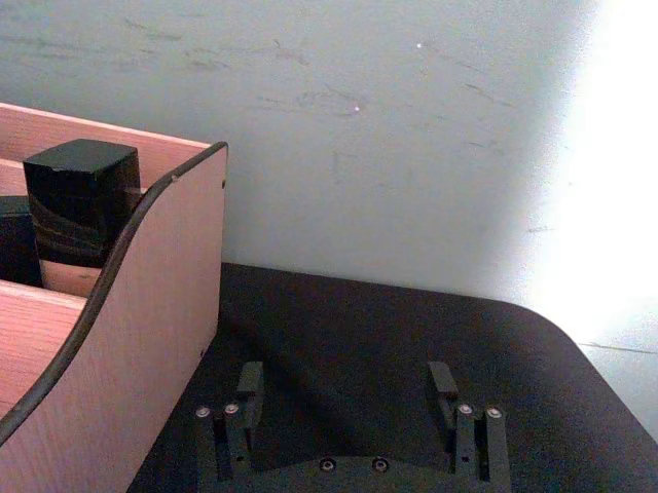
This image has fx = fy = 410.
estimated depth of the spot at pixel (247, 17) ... 288 mm
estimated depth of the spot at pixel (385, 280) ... 394 mm
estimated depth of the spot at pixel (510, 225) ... 365 mm
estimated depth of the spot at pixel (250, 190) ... 351 mm
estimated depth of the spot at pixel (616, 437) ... 268 mm
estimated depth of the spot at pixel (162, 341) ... 194 mm
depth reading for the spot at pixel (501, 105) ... 316 mm
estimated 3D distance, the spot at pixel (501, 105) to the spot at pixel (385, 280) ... 183 mm
